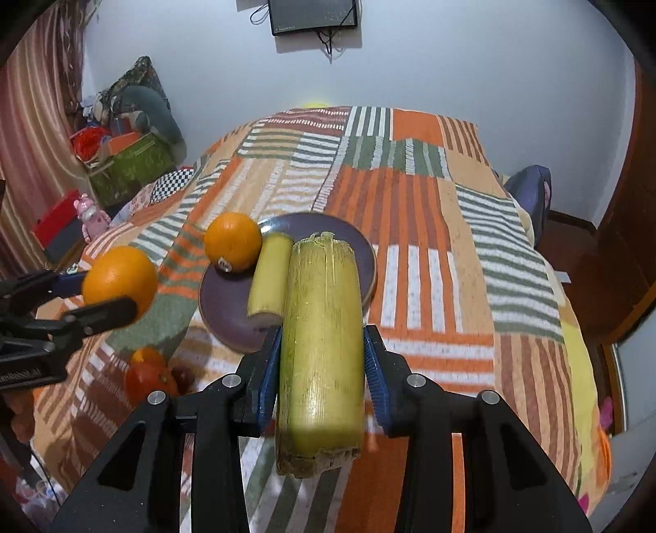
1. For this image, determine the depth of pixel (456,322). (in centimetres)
20.8
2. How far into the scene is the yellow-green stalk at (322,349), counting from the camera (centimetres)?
9.4
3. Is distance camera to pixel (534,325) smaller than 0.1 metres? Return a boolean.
false
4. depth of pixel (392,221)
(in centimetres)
32.4
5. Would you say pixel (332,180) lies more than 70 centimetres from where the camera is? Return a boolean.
false
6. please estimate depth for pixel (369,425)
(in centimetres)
15.4
